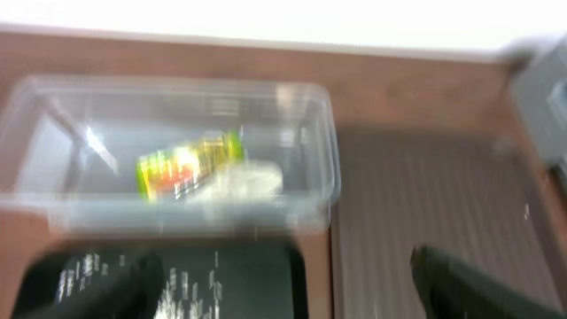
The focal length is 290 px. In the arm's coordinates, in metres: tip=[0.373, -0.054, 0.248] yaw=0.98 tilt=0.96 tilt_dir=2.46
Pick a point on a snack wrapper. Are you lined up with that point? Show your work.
Snack wrapper: at (174, 169)
Going straight down, the gripper lands at: (254, 300)
Gap right in the picture: about -0.107 m
Gap up in the picture: about 0.142 m
Picture right, in the arm's axes = (cos(yaw), sin(yaw)) = (cos(0.98), sin(0.98)) = (0.557, 0.830)
Picture up, in the arm's axes = (-sin(yaw), cos(yaw)) = (-0.830, 0.557)
Move = gap right * picture right + gap up * picture up = -0.107 * (0.557, 0.830) + 0.142 * (-0.830, 0.557) = (-0.177, -0.010) m
Target = tip + move = (0.373, -0.054) + (-0.177, -0.010) = (0.196, -0.064) m
Length of the move = sqrt((-0.177)^2 + (-0.010)^2) = 0.177 m
Lined up (within 0.02 m)? 0.177 >= 0.02, so no
